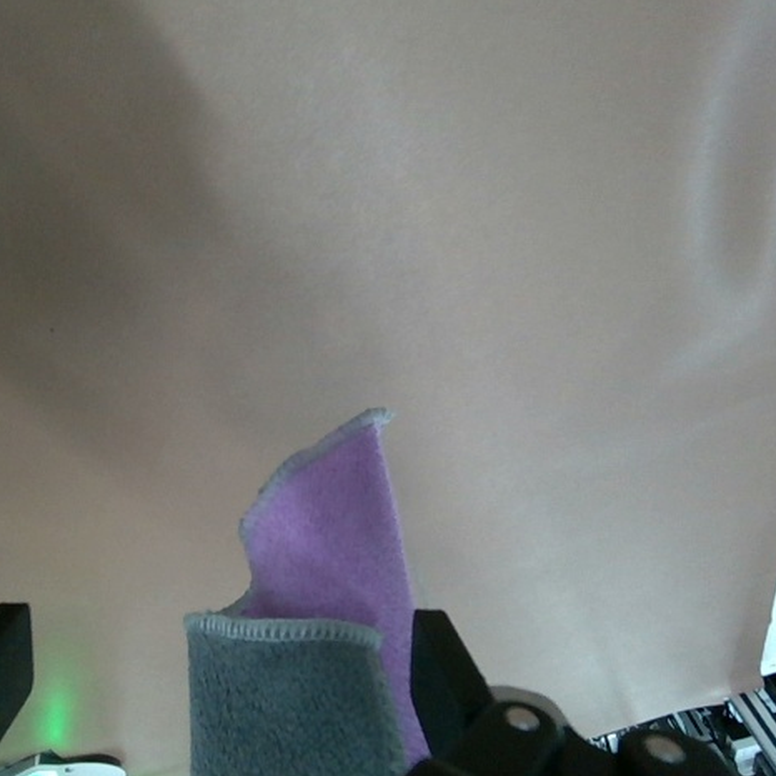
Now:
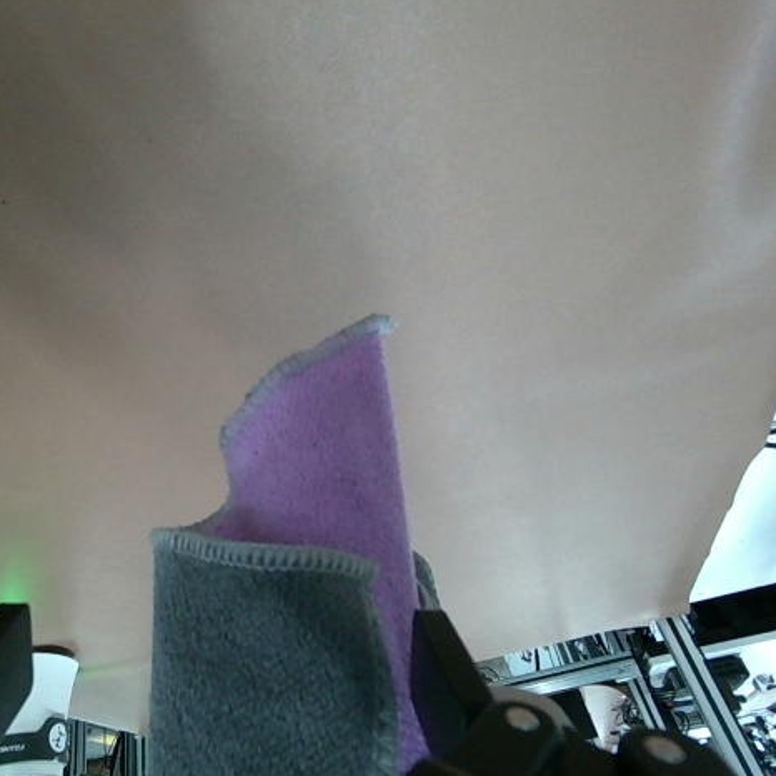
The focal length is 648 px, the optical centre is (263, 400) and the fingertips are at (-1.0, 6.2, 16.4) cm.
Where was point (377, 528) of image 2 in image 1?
[380, 600]
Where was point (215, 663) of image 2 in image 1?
[245, 730]
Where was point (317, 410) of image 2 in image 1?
[320, 499]
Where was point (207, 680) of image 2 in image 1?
[239, 746]
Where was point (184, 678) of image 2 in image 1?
[218, 746]
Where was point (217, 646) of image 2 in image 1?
[245, 715]
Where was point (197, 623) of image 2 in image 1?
[227, 695]
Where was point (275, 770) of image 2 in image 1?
out of view
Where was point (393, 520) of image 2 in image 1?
[395, 592]
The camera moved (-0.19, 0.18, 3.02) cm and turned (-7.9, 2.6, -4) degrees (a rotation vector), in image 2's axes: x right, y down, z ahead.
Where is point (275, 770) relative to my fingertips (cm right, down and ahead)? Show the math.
Match in image 1: out of view, so can't triangulate
Estimated depth ≈ 16.2 cm
Right of the camera ≈ 0.3 cm
Down from the camera ≈ 9.4 cm
Offset = (right, down, depth) − fingertips = (0.3, 9.4, 16.2) − (-1.0, 6.2, 16.4) = (1.3, 3.2, -0.2) cm
Between the fingers? no
